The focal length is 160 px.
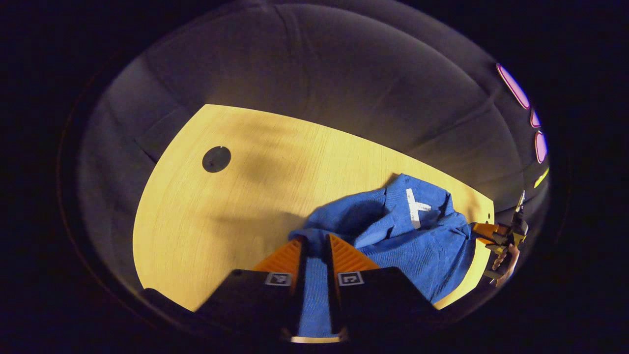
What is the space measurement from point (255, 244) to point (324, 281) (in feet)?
0.363

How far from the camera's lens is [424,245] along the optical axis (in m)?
0.202

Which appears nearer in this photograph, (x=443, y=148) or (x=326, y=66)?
(x=326, y=66)

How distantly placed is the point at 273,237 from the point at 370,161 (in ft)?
0.746

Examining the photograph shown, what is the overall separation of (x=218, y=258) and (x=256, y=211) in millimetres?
106

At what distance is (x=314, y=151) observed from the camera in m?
0.275

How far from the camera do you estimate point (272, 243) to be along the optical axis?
20.1cm

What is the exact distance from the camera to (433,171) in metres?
0.312

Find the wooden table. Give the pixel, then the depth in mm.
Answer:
[236,206], 215 mm

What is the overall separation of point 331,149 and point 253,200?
0.170 m

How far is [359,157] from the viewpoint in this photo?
11.21 inches

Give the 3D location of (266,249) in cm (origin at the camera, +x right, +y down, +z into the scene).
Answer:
(-6.9, 11.1, 19.6)

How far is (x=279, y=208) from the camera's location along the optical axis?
22.6 centimetres

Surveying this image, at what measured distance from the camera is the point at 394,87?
6.33 inches

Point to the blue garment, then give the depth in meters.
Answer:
(403,230), 0.217 meters

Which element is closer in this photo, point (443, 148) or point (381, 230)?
point (381, 230)

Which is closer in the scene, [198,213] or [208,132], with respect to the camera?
[198,213]

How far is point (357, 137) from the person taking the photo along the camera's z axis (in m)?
0.298

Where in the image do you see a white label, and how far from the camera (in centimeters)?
[415,209], 24.5 centimeters

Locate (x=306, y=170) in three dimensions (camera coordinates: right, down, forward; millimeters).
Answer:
(-13, -18, 259)
